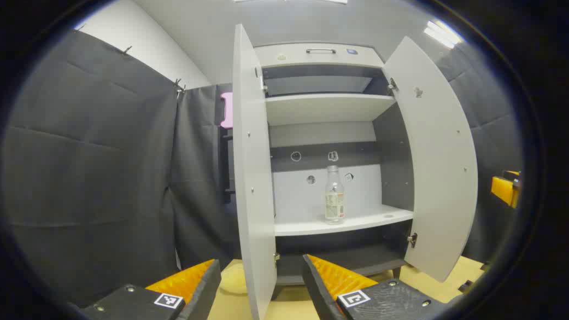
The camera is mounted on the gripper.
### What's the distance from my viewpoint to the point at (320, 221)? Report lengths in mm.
Approximately 584 millimeters.

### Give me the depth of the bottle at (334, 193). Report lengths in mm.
The camera is 557 millimeters from the bottle at (334, 193).

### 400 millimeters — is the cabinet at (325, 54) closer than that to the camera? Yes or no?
No

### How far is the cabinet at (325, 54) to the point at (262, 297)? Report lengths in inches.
Straight line: 35.9 inches.

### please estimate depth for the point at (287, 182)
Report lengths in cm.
81.3 centimeters.

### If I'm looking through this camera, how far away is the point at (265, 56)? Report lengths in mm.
Approximately 611 millimeters.

